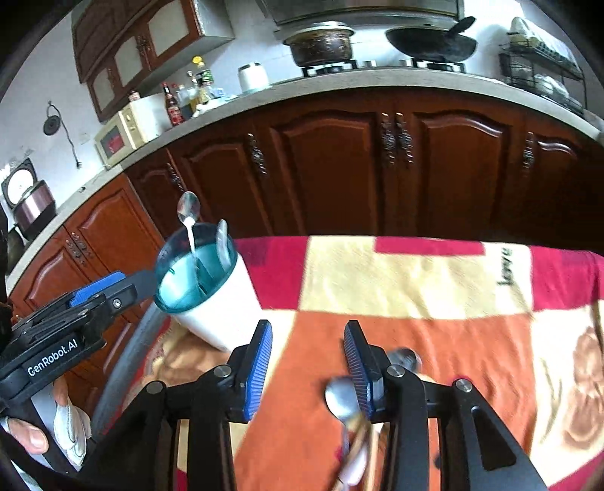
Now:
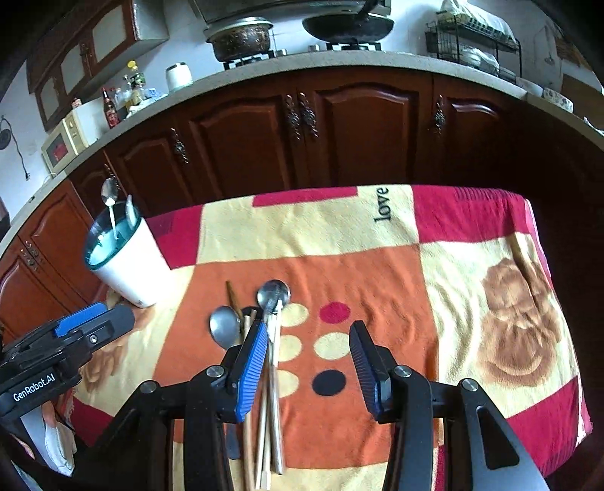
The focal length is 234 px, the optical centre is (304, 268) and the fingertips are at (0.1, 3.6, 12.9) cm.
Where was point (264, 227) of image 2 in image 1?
[387, 279]
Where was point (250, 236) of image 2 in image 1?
[370, 287]
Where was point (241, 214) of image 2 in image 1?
[359, 259]
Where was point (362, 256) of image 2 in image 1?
[485, 323]
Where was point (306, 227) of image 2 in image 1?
[434, 285]
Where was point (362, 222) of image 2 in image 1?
[486, 285]
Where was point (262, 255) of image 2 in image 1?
[383, 311]
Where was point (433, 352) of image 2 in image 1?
[532, 426]
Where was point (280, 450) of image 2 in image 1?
out of view
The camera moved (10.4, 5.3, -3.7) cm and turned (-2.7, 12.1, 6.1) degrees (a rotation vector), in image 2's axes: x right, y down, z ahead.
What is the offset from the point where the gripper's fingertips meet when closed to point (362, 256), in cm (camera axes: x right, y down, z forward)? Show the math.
Match in image 1: (485, 323)
Lens distortion: too large to triangulate
Estimated depth ~ 30.4 cm
Right of the camera ~ 7.8 cm
Down from the camera ~ -1.6 cm
From the fingertips = (right, down, depth) - fingertips = (7.8, -1.6, 30.4) - (0.1, 3.6, 12.9) = (7.7, -5.2, 17.5) cm
Between the fingers? no
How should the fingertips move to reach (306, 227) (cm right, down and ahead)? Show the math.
Match in image 1: (434, 285)
Lens distortion: too large to triangulate
Estimated depth ~ 33.0 cm
Right of the camera = (x - centre x) * depth / focal length = (306 - 304) * 33.0 / 234 = 0.3 cm
Down from the camera = (y - centre y) * depth / focal length = (227 - 268) * 33.0 / 234 = -5.8 cm
From the fingertips = (right, down, depth) - fingertips = (0.3, -5.8, 33.0) - (0.1, 3.6, 12.9) = (0.2, -9.4, 20.1) cm
Between the fingers? no
